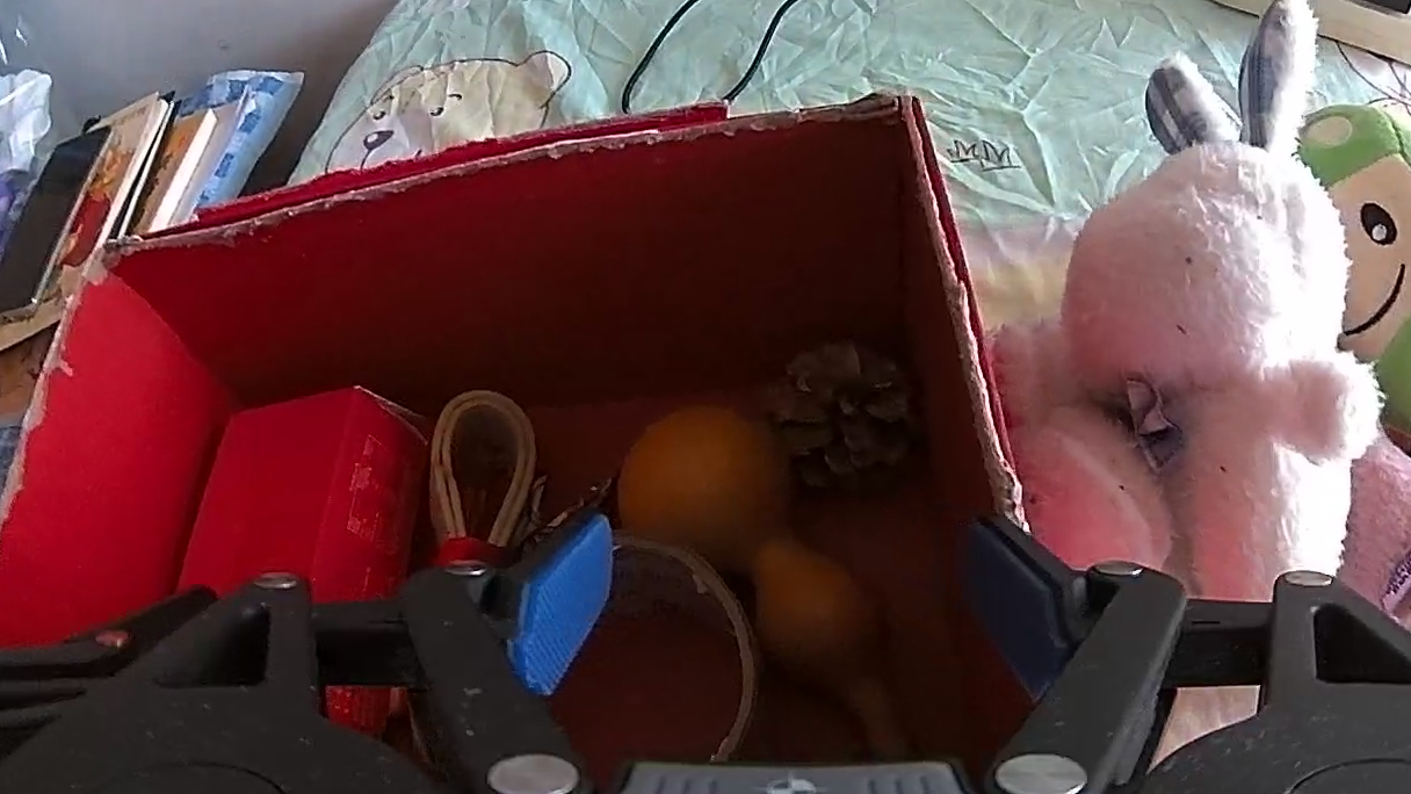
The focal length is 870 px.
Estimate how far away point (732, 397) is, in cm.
32.9
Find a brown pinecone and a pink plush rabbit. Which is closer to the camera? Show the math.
Brown pinecone: pixel (843, 413), depth: about 28.2 cm
Pink plush rabbit: pixel (1198, 324), depth: about 17.8 cm
Comparison: 17.8 < 28.2
Closer: pink plush rabbit
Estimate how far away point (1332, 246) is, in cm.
17.9
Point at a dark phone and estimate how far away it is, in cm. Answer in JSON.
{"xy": [50, 203], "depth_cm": 45.0}
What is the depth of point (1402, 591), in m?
0.169
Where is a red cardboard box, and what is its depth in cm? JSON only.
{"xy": [610, 278], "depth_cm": 28.0}
